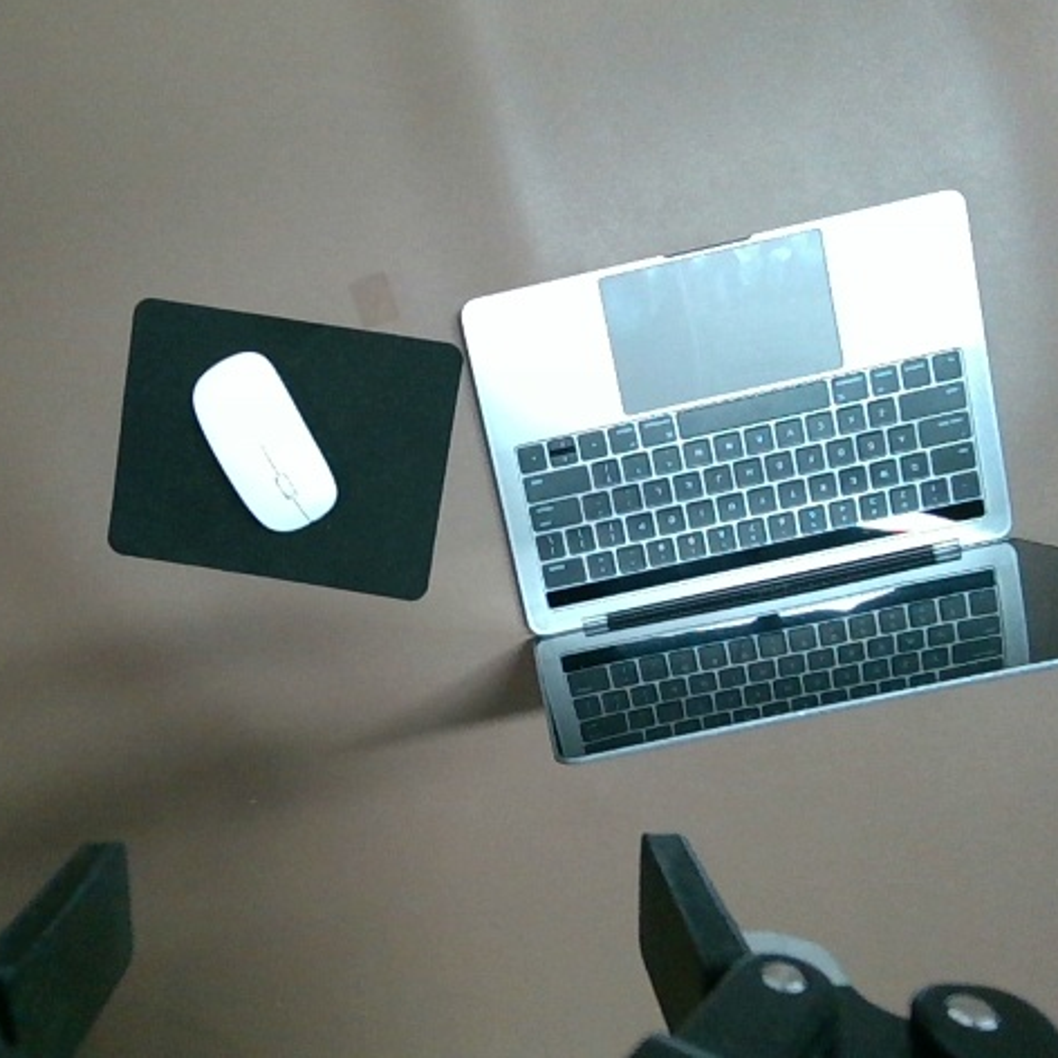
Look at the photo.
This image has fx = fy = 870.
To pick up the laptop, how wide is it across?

30.1 centimeters

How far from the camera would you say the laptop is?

52.4 centimeters

